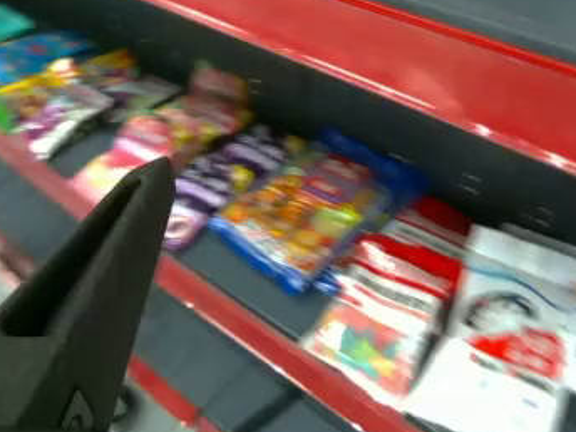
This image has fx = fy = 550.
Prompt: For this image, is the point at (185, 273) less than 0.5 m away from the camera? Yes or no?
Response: No

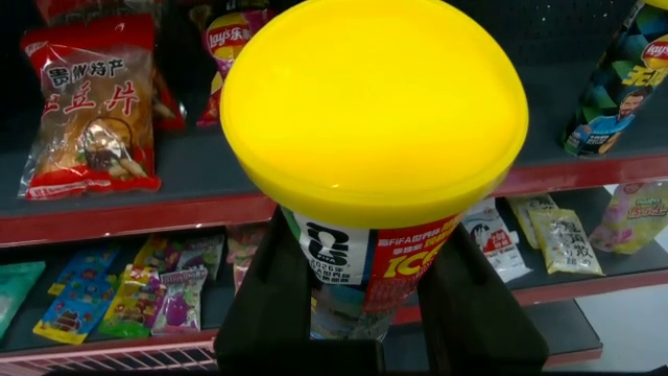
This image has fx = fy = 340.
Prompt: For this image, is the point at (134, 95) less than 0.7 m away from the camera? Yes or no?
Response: Yes

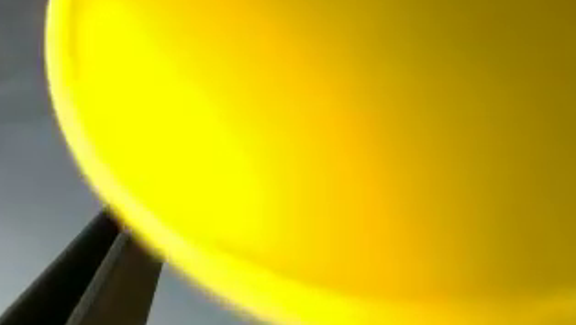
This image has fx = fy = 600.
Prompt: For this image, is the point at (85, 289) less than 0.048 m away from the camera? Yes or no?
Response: No

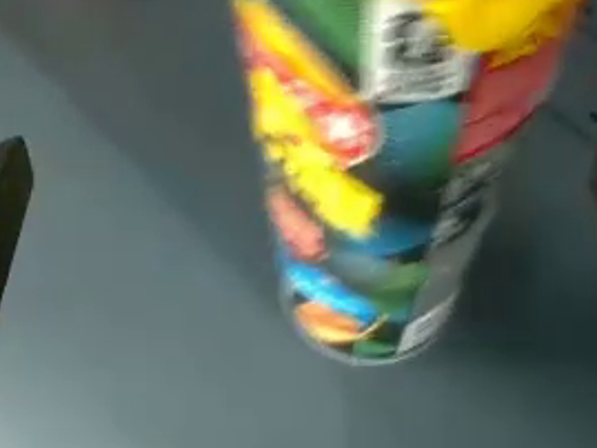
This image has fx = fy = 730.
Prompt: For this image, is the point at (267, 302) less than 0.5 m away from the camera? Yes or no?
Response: Yes

